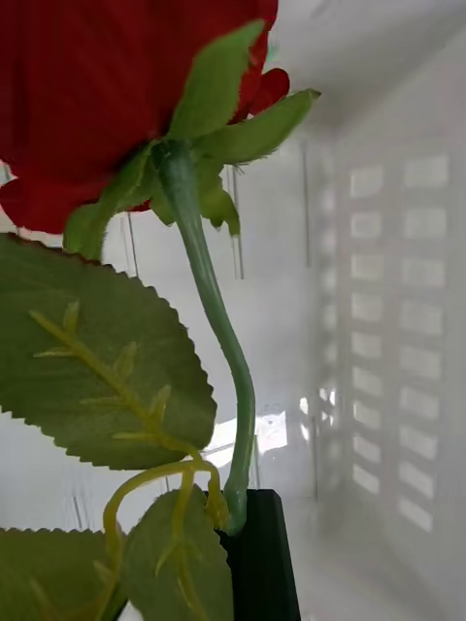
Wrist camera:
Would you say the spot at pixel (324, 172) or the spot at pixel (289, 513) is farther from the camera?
The spot at pixel (289, 513).
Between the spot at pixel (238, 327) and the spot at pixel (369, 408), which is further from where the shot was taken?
The spot at pixel (369, 408).
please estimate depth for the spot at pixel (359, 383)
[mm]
About 267 mm.
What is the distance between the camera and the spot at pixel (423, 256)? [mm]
About 202 mm.
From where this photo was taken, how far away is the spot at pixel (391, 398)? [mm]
About 247 mm.
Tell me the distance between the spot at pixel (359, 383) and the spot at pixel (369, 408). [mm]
About 18 mm.
